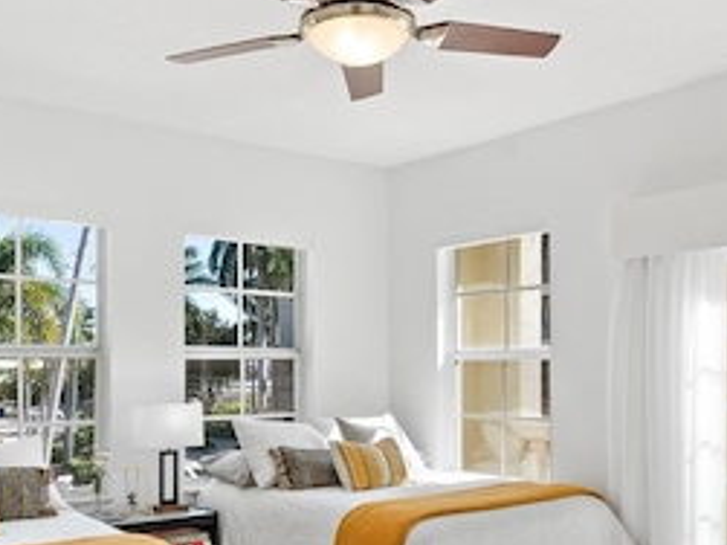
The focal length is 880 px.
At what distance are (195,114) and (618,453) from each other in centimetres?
283

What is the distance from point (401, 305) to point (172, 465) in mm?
1977

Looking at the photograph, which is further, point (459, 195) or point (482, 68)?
point (459, 195)

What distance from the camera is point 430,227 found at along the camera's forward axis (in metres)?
5.74

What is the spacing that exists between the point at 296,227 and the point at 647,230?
2.20 metres

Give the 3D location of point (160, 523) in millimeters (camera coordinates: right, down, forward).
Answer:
(-1002, 1245, 4230)

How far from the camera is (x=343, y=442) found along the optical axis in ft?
15.4

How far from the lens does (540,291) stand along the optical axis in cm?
509

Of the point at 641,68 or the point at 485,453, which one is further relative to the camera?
the point at 485,453

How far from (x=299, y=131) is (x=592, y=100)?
163cm

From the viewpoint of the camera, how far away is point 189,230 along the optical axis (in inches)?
202

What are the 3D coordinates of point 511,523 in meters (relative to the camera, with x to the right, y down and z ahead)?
(0.66, 1.12, 3.83)

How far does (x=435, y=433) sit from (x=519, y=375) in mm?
718

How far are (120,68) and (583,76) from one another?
212cm

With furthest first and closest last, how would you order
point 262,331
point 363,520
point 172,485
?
point 262,331 > point 172,485 > point 363,520

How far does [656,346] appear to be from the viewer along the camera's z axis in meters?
4.30

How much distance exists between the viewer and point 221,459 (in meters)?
4.90

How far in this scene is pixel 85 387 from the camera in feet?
15.5

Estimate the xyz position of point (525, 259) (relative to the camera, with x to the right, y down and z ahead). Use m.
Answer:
(0.95, -0.06, 5.23)

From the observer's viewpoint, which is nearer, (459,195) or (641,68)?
(641,68)

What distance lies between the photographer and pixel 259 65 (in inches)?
159

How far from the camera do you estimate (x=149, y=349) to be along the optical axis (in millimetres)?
4896

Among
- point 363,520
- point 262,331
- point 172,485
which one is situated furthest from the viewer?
point 262,331
